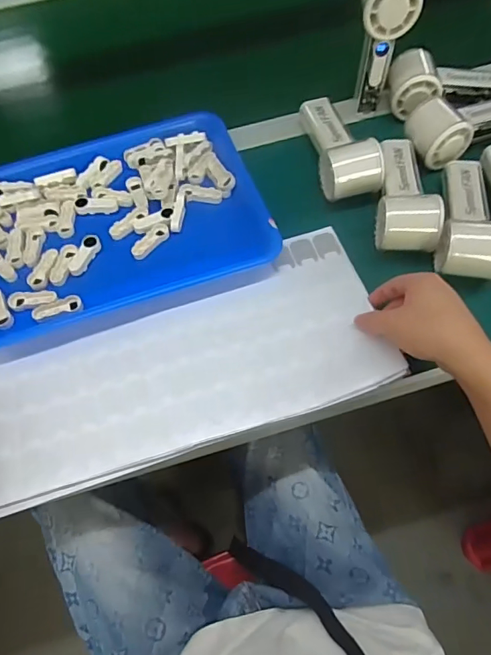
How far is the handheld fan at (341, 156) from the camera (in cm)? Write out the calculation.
Opposite edges: (326, 98), (356, 196)
True span ≈ 11.9 cm
Apparent span = √((356 - 326)² + (196 - 98)²) = 102 px
Focal length ≈ 450 px
Depth = focal length × true span / apparent span = 450 × 11.9 / 102 = 52.5 cm
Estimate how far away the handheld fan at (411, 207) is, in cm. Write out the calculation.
Opposite edges: (407, 139), (399, 251)
True span ≈ 12.2 cm
Apparent span = √((407 - 399)² + (251 - 139)²) = 112 px
Depth = focal length × true span / apparent span = 450 × 12.2 / 112 = 49.0 cm
